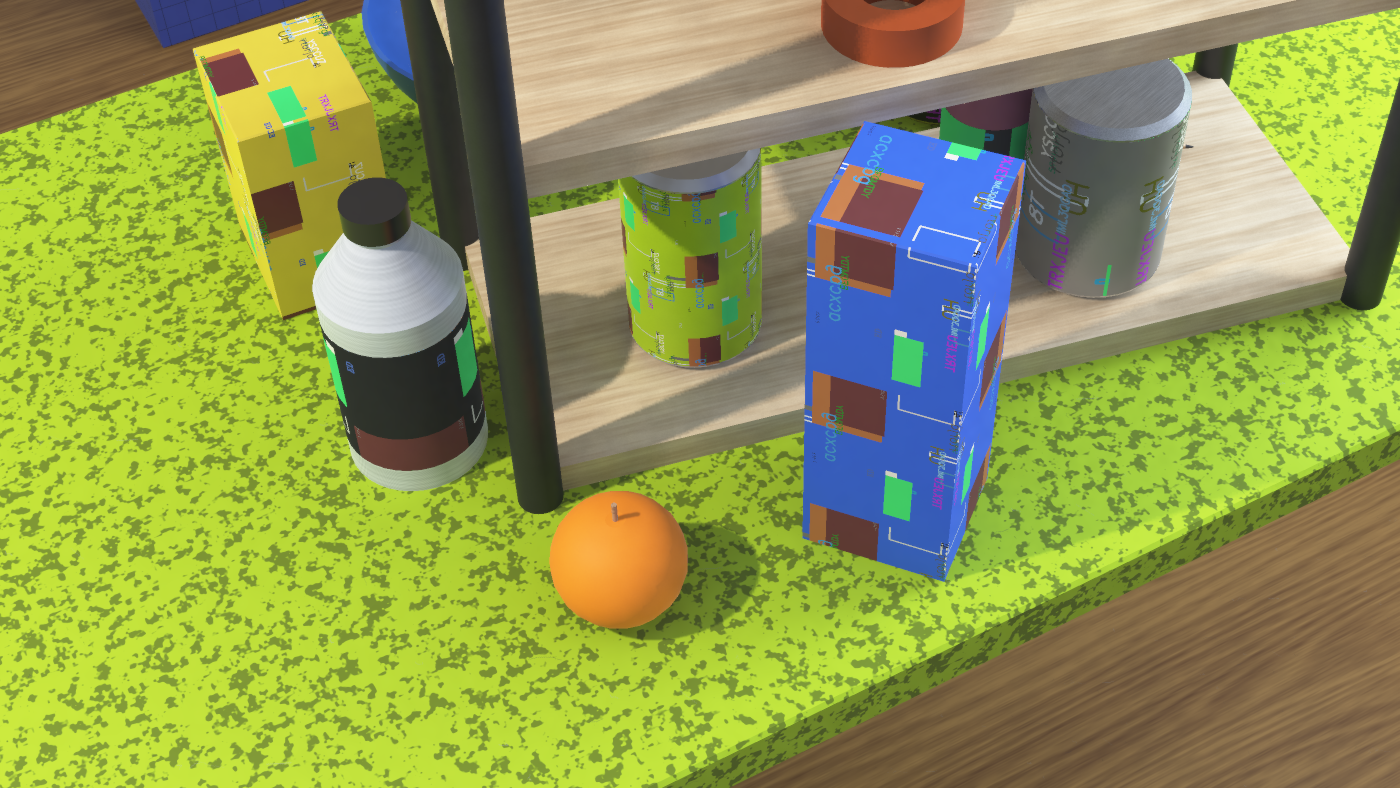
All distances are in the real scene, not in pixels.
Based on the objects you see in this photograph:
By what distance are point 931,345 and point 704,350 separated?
187mm

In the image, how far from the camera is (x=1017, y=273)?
1.025m

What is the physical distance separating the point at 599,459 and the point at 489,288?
135 mm

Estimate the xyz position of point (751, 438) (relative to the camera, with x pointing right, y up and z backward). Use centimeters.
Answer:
(2.5, -2.1, -97.3)

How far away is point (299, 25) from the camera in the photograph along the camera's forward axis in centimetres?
100.8

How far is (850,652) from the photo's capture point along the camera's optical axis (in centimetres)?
89.3

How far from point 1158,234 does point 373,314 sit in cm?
38.5

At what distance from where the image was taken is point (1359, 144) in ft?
3.639

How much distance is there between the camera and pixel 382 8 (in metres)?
1.137

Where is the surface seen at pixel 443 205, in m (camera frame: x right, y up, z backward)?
(-0.130, 0.096, -1.029)

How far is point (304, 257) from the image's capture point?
40.04 inches

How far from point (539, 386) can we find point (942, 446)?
0.178 m

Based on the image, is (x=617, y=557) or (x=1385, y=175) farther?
(x=1385, y=175)

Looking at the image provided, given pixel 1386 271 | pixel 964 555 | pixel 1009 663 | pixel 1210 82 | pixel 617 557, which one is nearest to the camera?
pixel 617 557

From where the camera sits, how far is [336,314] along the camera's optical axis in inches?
34.88

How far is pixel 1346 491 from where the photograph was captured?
2050 millimetres

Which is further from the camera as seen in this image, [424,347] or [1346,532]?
[1346,532]
